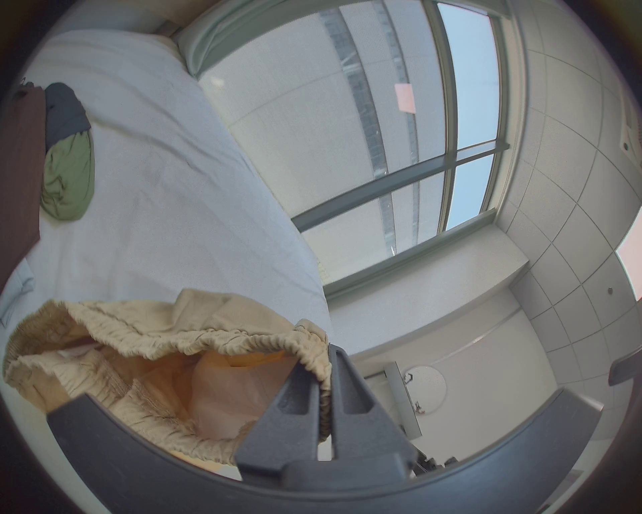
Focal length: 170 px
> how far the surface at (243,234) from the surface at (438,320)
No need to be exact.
204 cm
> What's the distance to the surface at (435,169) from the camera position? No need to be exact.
127 cm
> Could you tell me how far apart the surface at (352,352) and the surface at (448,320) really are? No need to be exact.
132 cm
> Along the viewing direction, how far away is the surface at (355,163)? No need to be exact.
128 cm
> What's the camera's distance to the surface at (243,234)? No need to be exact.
59 cm
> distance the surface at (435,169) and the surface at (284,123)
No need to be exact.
131 cm
